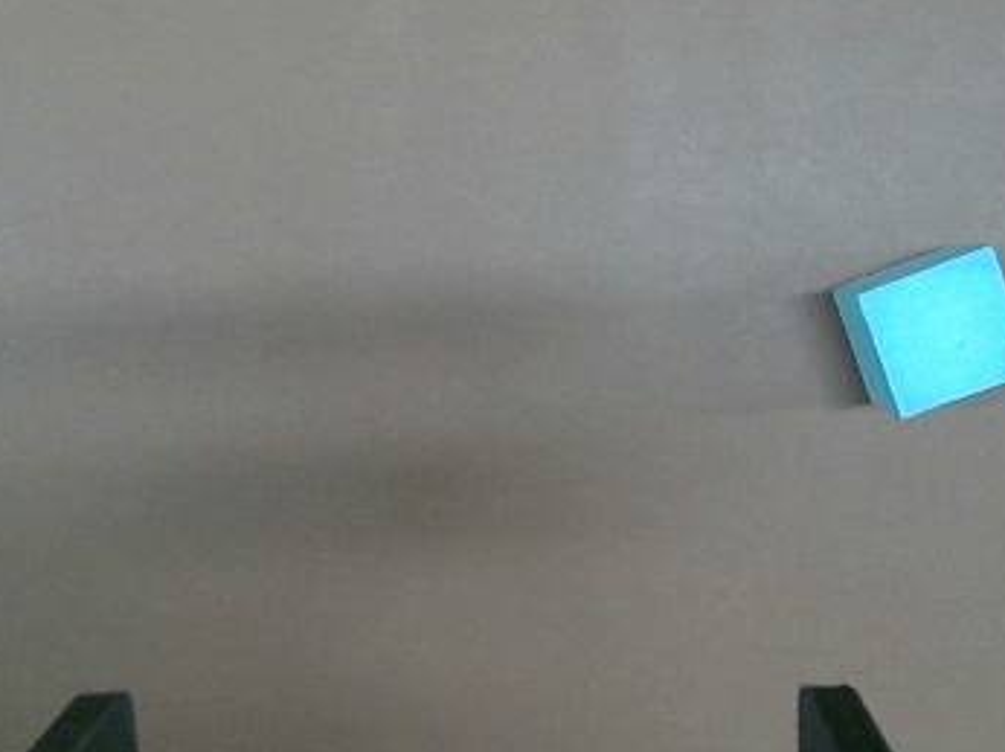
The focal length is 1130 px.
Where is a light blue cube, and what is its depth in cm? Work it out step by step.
Location: (933, 329)
Endpoints: (909, 260), (959, 399)
Apparent size = sqrt((959 - 909)^2 + (399 - 260)^2) = 148 px
True size ≈ 6.4 cm
Depth = focal length * true size / apparent size = 1130 * 6.4 / 148 = 48.9 cm
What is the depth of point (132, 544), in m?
0.56
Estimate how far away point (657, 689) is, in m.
0.56
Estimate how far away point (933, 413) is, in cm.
54.1
